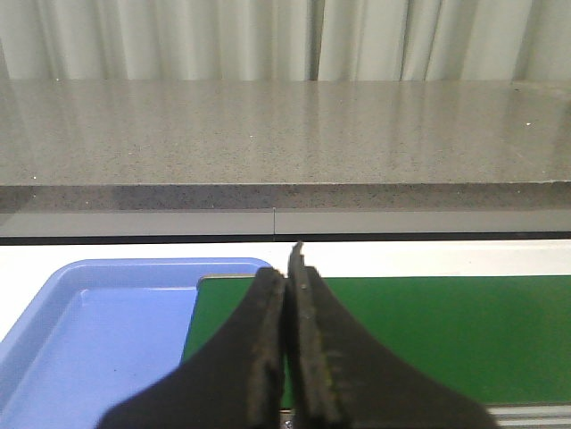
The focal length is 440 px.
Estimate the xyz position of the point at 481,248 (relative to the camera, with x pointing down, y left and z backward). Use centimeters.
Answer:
(7.6, -27.4, -61.9)

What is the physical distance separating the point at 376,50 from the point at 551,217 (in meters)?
0.65

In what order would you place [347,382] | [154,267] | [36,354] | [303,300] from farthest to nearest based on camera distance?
[154,267] → [36,354] → [303,300] → [347,382]

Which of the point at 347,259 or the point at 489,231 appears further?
the point at 489,231

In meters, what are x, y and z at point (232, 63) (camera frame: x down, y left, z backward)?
(-0.339, 0.140, -1.140)

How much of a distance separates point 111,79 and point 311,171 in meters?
0.78

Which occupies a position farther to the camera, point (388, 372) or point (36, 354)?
point (36, 354)

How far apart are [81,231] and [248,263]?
0.26 m

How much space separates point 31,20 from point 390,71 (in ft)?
2.94

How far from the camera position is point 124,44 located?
3.623ft

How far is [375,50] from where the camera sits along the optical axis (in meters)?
1.12

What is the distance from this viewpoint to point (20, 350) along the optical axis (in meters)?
0.42

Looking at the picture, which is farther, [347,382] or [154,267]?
[154,267]

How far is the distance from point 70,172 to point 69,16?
635 mm

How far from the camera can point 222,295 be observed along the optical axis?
42.6 cm

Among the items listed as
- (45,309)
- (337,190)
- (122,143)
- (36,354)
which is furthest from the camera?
(122,143)

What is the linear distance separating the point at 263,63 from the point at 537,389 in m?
0.98

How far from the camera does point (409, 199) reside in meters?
0.60

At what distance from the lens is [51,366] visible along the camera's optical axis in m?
0.43

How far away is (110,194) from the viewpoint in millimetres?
592

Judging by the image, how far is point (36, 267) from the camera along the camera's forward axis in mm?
579

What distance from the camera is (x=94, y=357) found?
17.43 inches

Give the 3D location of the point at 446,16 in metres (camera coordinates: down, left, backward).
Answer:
(-0.438, -0.395, -1.087)
